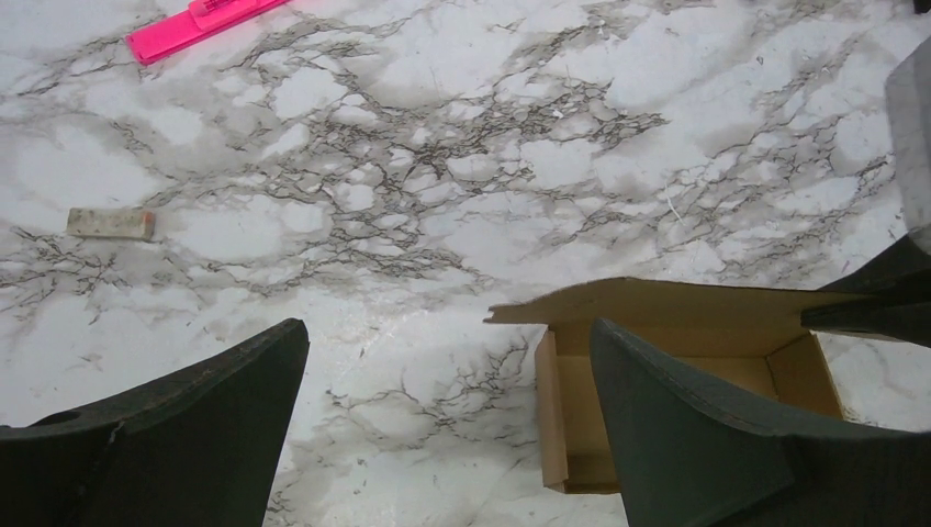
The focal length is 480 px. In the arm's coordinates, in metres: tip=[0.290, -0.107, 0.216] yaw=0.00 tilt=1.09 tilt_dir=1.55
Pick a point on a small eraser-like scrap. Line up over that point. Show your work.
Small eraser-like scrap: pixel (91, 222)
Where the gripper would land: (446, 356)
Error right in the image ≈ -0.256 m
Error up in the image ≈ 0.093 m
Image right, in the arm's axes = (cos(yaw), sin(yaw)) = (cos(0.00), sin(0.00)) = (1.000, 0.000)
Image up, in the arm's axes = (-sin(yaw), cos(yaw)) = (0.000, 1.000)
Move = error right * image right + error up * image up = -0.256 * (1.000, 0.000) + 0.093 * (0.000, 1.000) = (-0.256, 0.093) m
Goal = tip + move = (0.290, -0.107) + (-0.256, 0.093) = (0.034, -0.014) m
Distance to move = sqrt((-0.256)^2 + 0.093^2) = 0.272 m
Lined up before moving (within 0.02 m)? 0.272 >= 0.02, so no
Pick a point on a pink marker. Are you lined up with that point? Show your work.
Pink marker: pixel (192, 30)
Where the gripper would land: (446, 356)
Error right in the image ≈ -0.204 m
Error up in the image ≈ 0.253 m
Image right, in the arm's axes = (cos(yaw), sin(yaw)) = (cos(0.00), sin(0.00)) = (1.000, 0.000)
Image up, in the arm's axes = (-sin(yaw), cos(yaw)) = (0.000, 1.000)
Move = error right * image right + error up * image up = -0.204 * (1.000, 0.000) + 0.253 * (0.000, 1.000) = (-0.204, 0.253) m
Goal = tip + move = (0.290, -0.107) + (-0.204, 0.253) = (0.086, 0.146) m
Distance to move = sqrt((-0.204)^2 + 0.253^2) = 0.325 m
Lined up (within 0.02 m)? 0.325 >= 0.02, so no
